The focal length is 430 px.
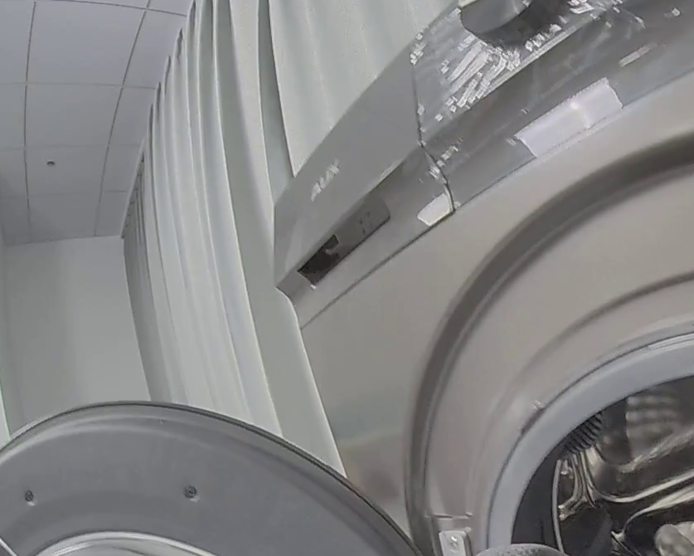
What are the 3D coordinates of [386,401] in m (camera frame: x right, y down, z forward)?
(0.025, 0.084, 0.291)

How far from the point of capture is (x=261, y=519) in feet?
0.822

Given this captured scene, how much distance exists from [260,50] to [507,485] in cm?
174.1

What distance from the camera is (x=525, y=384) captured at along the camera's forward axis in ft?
0.667

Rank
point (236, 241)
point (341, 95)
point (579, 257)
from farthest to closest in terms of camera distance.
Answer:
point (236, 241) > point (341, 95) > point (579, 257)

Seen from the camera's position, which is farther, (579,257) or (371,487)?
(371,487)

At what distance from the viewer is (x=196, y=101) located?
6.664ft

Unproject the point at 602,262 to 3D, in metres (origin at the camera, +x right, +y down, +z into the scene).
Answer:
(0.108, -0.011, 0.165)

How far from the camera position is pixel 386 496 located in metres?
0.305

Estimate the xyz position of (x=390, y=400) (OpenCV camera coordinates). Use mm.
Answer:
(28, 82, 288)

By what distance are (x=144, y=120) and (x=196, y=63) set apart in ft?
4.113

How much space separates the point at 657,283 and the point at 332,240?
0.219 meters

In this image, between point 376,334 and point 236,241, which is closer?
point 376,334

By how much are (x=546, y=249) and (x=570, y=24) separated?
0.331 feet

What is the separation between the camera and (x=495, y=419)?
0.221 meters

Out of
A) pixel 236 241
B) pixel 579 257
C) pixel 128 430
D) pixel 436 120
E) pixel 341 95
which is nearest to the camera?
pixel 579 257

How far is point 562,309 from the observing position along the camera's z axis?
0.183m

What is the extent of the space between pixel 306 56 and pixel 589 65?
4.513 feet

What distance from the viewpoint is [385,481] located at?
0.998ft

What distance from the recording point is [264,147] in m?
1.530

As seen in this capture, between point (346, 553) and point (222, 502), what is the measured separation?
8.4cm

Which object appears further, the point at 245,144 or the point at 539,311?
the point at 245,144

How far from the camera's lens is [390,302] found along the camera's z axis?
276 millimetres
